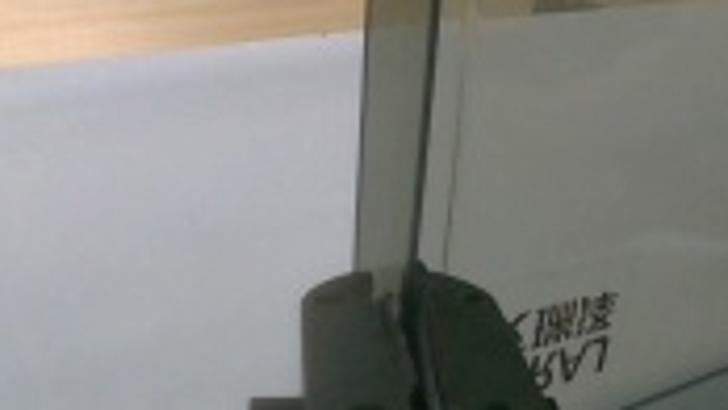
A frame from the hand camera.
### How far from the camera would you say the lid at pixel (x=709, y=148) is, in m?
0.167

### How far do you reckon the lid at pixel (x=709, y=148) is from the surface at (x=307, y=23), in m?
0.220

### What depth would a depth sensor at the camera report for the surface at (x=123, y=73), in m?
0.266

